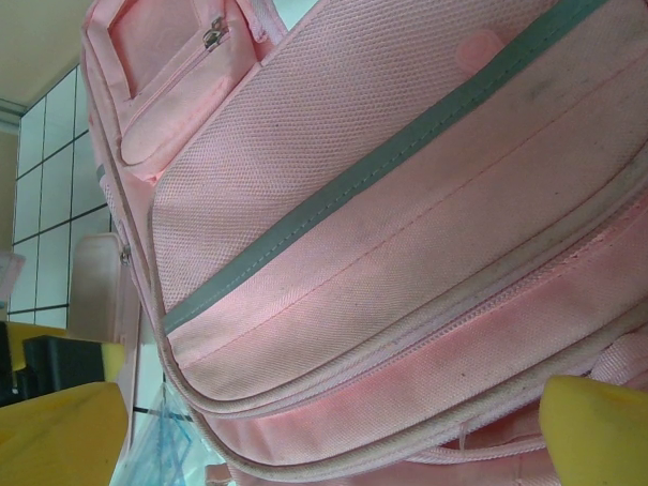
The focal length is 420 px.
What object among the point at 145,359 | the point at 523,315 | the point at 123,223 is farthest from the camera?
the point at 145,359

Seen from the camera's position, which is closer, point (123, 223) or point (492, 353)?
point (492, 353)

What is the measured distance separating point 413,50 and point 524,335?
108mm

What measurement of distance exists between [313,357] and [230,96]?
13.3cm

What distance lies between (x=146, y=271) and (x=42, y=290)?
0.39 meters

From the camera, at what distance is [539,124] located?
0.13 m

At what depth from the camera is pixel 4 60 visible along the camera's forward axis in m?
0.57

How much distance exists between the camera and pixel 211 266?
0.20m

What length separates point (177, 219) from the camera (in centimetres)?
22.1

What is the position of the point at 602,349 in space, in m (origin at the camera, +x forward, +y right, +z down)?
(0.118, 0.078, 0.030)

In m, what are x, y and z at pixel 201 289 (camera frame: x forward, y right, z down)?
(0.191, -0.055, 0.021)

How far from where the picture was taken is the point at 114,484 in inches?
15.07

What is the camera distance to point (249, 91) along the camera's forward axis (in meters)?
0.20

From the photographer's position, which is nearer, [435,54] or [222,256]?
[435,54]

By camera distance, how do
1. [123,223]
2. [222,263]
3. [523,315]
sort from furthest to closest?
[123,223]
[222,263]
[523,315]

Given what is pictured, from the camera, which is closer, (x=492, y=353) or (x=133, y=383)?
(x=492, y=353)

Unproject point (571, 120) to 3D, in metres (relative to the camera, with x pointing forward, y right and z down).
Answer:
(0.124, 0.073, -0.036)

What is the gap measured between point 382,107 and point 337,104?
2.2 cm

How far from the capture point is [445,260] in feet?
0.46

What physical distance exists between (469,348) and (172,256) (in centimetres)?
15.2

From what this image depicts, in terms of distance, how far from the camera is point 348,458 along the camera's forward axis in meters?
0.15

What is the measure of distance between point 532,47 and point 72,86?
57.2 centimetres

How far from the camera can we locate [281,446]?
0.17 meters
